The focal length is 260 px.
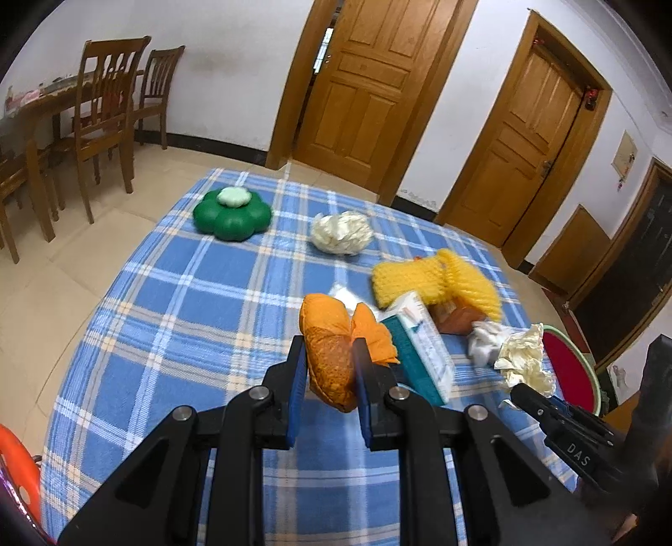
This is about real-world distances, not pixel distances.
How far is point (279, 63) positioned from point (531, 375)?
1.938m

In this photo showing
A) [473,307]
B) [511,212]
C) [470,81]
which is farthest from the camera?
[511,212]

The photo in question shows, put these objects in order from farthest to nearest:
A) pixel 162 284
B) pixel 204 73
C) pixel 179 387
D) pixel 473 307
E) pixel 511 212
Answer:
1. pixel 511 212
2. pixel 204 73
3. pixel 473 307
4. pixel 162 284
5. pixel 179 387

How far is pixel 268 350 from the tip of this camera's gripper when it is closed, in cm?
8.3

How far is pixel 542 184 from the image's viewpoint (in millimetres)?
1630

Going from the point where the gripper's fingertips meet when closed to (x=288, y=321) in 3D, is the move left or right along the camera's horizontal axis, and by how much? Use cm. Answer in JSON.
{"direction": "left", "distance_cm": 3.8}

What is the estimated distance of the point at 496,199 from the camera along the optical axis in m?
1.830

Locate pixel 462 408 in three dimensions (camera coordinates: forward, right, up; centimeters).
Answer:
(19.6, 12.0, -12.2)

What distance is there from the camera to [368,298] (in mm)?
268

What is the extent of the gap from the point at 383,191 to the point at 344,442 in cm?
185.0

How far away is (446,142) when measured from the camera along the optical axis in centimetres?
144.1

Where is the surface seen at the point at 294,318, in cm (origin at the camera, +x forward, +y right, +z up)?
(22.3, -3.4, -3.5)

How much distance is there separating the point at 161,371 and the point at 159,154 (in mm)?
2175

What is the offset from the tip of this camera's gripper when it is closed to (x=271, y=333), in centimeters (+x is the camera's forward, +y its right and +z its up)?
(7.4, -5.0, -1.1)

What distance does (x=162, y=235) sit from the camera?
0.241 meters

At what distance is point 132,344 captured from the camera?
152 millimetres

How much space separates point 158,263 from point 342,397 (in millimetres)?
221

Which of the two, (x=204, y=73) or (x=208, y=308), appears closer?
(x=208, y=308)

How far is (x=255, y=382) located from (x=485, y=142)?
6.348 ft

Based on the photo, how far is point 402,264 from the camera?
27.6 centimetres

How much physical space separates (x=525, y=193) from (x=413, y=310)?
2381mm

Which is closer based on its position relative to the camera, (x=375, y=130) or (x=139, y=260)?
(x=139, y=260)

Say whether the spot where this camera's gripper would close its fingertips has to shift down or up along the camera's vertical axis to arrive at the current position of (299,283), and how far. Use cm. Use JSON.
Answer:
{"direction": "up", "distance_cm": 2.9}

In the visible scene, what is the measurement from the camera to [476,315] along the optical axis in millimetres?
237

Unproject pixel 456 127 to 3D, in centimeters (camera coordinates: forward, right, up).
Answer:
(135.5, 81.7, 99.6)

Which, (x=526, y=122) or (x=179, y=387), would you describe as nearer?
(x=179, y=387)

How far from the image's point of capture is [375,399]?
0.238 feet
